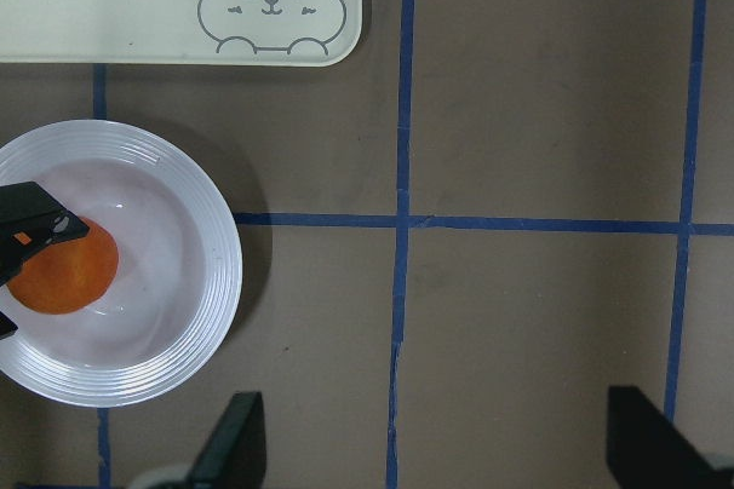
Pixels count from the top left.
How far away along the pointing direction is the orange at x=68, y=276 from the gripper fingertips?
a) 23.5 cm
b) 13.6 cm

a

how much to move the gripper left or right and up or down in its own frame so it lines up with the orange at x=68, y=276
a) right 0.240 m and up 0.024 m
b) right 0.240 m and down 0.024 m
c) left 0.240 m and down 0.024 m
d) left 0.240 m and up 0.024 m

c

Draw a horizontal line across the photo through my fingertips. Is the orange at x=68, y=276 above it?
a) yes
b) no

a

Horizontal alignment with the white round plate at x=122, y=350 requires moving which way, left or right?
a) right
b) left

b

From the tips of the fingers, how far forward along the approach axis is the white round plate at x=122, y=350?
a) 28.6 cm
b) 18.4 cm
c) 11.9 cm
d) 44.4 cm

a

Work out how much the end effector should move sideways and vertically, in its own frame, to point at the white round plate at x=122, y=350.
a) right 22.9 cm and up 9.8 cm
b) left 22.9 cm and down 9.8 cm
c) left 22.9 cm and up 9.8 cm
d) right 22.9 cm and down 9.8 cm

b

